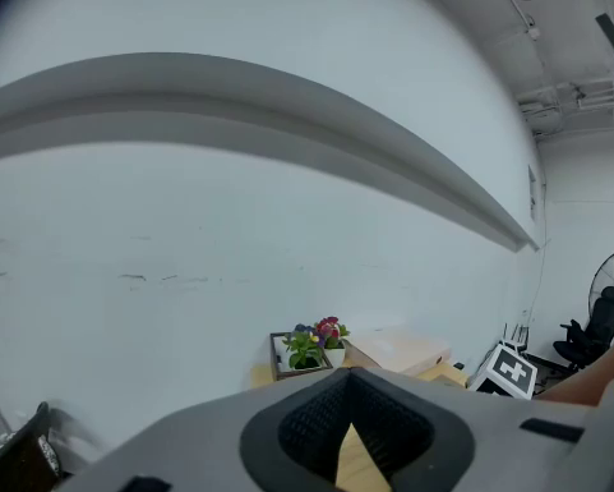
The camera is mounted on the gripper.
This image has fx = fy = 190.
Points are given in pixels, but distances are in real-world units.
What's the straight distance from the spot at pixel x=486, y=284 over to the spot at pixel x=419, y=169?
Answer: About 105.1 cm.
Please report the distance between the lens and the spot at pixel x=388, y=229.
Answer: About 67.0 cm.
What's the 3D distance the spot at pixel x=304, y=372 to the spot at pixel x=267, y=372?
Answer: About 17.8 cm.
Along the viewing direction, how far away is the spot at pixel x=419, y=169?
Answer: About 69.9 cm.
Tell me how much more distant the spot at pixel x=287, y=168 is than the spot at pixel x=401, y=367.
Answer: About 15.0 cm.
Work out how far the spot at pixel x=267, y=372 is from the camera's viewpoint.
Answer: About 47.2 cm.
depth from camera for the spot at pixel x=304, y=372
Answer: About 35.6 cm.
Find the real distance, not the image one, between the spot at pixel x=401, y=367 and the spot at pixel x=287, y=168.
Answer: About 63.4 cm.
